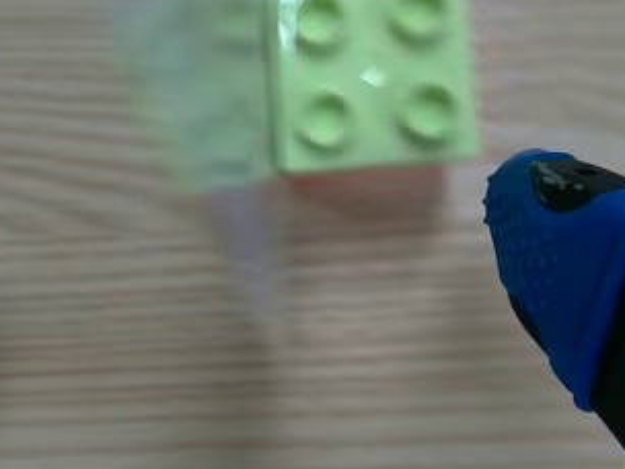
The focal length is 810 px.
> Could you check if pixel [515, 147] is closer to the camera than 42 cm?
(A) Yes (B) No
(A)
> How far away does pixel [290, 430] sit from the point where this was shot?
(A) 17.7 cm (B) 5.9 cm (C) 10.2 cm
(A)
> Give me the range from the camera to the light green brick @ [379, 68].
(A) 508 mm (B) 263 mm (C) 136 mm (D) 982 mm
(C)
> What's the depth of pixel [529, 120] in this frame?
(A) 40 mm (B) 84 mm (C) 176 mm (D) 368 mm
(C)
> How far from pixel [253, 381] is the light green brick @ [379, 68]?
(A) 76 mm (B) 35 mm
(A)
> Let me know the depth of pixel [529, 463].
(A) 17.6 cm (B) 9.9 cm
(A)
